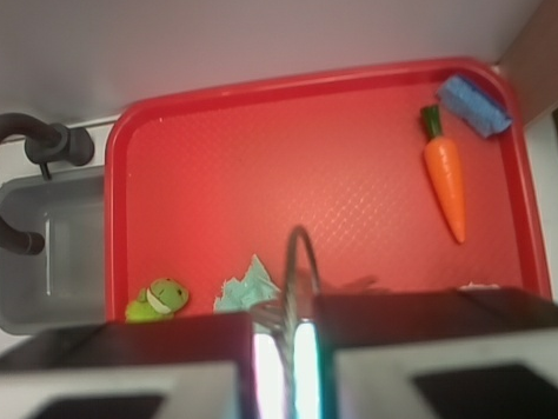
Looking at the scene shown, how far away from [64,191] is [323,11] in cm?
32.1

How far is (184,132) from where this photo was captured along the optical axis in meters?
0.398

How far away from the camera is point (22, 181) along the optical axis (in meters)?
0.420

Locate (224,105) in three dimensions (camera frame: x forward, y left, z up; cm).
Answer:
(39.2, 5.5, 10.5)

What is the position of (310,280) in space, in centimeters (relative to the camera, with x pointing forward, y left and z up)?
(35.9, -2.9, -6.6)

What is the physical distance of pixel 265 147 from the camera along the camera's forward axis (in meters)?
0.384

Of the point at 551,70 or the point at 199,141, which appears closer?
the point at 551,70

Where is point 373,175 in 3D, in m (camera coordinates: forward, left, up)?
(0.365, -0.089, 0.032)

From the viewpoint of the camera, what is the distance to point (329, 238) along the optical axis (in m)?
0.363

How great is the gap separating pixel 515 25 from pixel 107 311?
1.450 feet

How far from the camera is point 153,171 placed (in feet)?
1.303

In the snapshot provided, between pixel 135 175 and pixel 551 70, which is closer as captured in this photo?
pixel 551 70

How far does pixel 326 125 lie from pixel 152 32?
17.5 cm

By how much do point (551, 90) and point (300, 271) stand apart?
0.255 metres

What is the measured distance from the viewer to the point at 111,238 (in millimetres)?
375

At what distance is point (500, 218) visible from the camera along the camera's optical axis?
13.48 inches

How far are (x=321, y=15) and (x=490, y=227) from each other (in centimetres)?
23.4

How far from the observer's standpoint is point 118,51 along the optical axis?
31.3cm

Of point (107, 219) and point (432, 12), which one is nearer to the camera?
point (432, 12)

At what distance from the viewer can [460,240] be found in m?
0.336

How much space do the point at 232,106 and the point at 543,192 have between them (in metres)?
0.310
